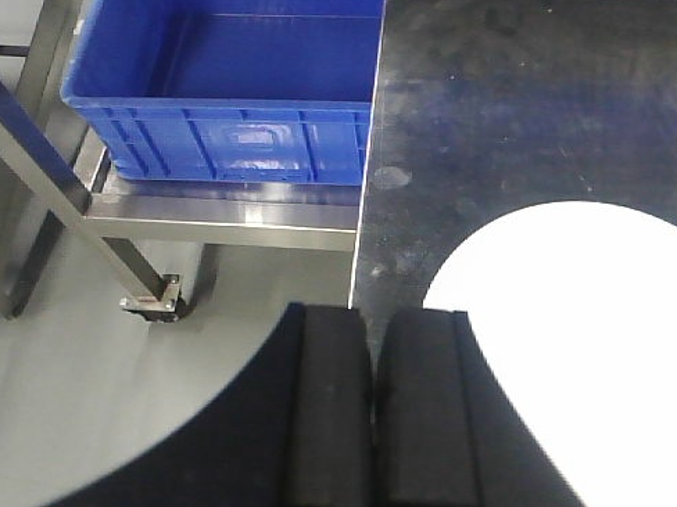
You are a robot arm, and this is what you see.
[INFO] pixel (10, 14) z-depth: 159.1 cm
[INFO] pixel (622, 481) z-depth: 32.3 cm
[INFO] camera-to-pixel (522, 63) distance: 46.4 cm
